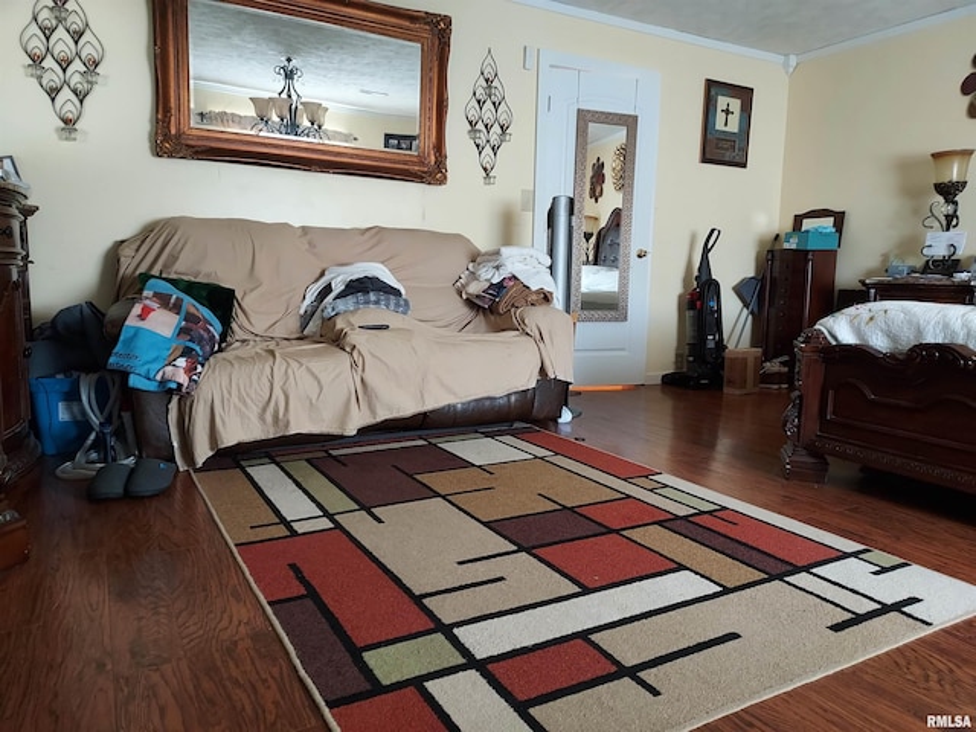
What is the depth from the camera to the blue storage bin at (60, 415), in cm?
275.4
